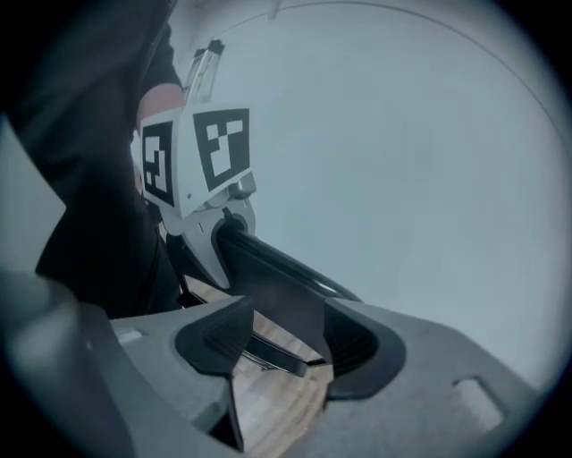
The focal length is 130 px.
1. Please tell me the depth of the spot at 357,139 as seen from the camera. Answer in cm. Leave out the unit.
47.0
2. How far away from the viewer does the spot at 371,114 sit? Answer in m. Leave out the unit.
0.411
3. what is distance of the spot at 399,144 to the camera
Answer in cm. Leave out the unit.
41.4
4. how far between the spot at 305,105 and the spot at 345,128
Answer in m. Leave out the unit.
0.214
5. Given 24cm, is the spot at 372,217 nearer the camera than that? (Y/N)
N.
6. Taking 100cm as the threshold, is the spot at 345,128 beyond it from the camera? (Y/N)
N.
